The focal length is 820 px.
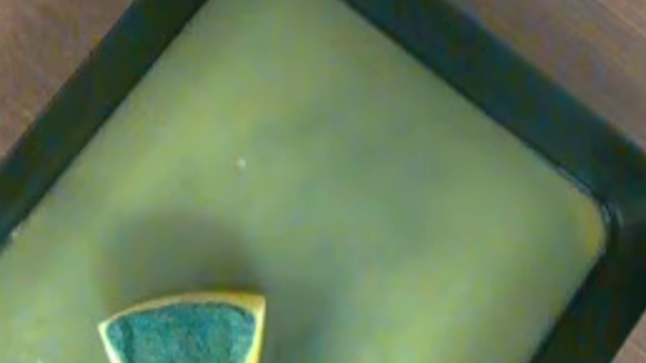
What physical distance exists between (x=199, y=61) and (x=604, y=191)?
0.156m

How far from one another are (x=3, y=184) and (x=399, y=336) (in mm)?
143

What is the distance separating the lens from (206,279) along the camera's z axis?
28.4 cm

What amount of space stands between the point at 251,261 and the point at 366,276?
0.042 meters

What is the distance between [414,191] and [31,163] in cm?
13.2

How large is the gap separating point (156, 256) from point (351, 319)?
72 millimetres

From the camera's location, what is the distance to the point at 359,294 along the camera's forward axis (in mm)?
290

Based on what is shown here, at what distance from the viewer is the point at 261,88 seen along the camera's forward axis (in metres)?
0.297

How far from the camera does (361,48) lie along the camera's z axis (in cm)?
30.4

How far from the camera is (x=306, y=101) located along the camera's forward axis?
0.298 metres

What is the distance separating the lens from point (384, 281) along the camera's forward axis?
0.292 m

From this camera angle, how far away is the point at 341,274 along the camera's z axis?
290mm

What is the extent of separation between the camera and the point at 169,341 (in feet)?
0.828

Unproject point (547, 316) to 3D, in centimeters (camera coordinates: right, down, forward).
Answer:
(8.3, 5.0, 29.8)

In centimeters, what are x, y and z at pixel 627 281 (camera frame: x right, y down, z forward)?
(10.7, 3.5, 28.3)

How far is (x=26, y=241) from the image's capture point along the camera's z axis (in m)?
0.277

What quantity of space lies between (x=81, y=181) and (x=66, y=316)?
0.047m

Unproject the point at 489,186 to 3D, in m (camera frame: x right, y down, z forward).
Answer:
(0.062, 0.002, 0.303)
